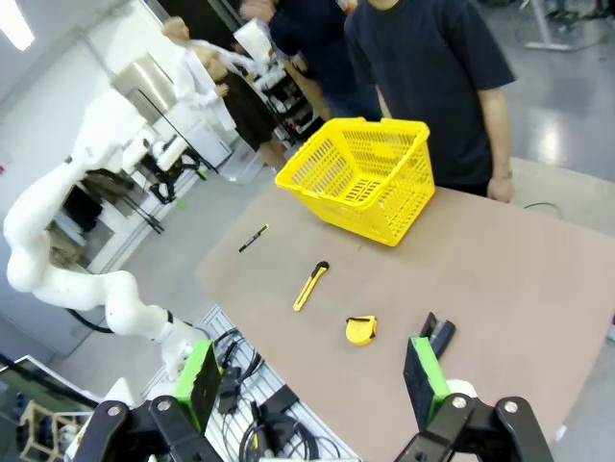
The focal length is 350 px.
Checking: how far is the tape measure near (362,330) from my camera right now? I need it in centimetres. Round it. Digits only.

67

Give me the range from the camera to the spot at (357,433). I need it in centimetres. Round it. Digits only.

56

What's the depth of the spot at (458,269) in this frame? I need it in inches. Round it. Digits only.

26

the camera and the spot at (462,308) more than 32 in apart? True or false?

False

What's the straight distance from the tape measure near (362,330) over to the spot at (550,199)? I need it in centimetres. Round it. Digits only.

153

